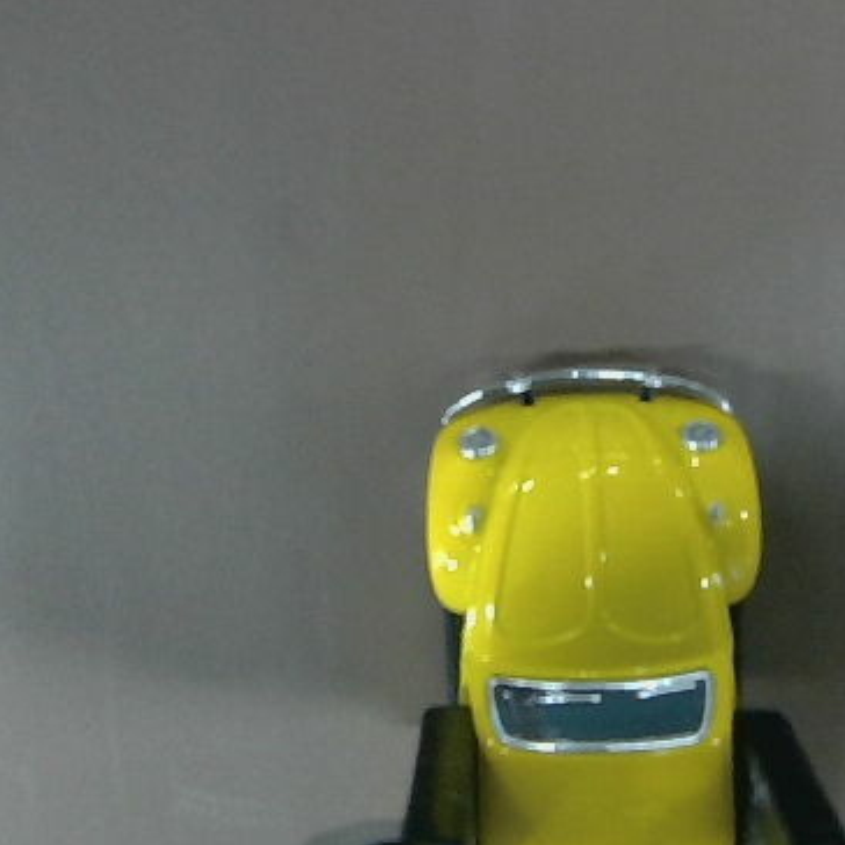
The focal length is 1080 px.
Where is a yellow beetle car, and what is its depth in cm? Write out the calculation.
Position in the image: (593, 502)
Edges: (460, 654), (732, 654)
Span in pixels = 732 - 460 = 272 px
Actual span ≈ 3.6 cm
Depth = focal length * actual span / span in pixels = 1080 * 3.6 / 272 = 14.3 cm
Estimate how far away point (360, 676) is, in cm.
17.6
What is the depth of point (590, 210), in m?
0.162
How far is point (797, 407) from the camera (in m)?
0.167
